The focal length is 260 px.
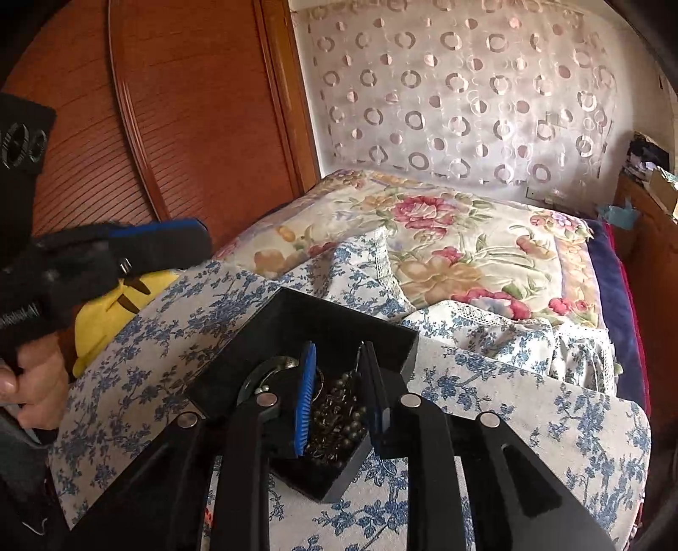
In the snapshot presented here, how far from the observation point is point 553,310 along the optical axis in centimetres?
51.5

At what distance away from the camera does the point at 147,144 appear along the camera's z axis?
0.588 meters

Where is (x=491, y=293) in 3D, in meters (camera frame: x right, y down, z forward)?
(0.401, 0.021, 0.599)

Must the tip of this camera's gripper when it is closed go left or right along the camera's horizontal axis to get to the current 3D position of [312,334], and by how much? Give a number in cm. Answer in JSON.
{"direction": "left", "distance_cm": 2.4}

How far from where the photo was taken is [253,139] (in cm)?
97.5

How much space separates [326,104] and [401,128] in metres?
0.655

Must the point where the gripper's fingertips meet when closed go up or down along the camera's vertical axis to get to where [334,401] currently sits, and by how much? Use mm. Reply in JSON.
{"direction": "down", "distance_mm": 50}

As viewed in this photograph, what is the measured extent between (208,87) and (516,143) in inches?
70.80

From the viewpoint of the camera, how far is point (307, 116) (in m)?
1.860

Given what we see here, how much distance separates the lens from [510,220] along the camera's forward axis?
86.3cm

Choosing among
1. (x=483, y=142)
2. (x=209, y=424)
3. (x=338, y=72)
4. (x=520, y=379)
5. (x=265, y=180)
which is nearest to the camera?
(x=209, y=424)

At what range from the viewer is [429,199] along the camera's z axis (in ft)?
3.478

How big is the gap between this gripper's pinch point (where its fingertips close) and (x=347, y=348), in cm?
8.6

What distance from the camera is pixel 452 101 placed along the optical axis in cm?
130.9

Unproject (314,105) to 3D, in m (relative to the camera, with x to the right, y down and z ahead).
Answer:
(-0.198, -1.519, 1.811)

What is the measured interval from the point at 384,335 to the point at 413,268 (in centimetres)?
57.0

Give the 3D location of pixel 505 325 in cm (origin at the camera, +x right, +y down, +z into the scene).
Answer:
(37.8, 8.9, 49.8)

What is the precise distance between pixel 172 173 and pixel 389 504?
1006 millimetres

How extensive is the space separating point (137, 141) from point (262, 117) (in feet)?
1.962

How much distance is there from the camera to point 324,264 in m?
0.742

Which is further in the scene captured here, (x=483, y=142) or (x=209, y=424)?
(x=483, y=142)

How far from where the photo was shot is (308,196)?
1.163 m

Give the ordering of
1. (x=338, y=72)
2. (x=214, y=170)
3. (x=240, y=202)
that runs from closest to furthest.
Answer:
1. (x=214, y=170)
2. (x=240, y=202)
3. (x=338, y=72)

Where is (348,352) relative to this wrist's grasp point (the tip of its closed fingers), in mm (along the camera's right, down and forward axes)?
(8, 19, 85)

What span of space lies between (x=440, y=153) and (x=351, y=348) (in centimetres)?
188.5

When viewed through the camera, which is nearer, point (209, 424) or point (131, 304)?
point (209, 424)
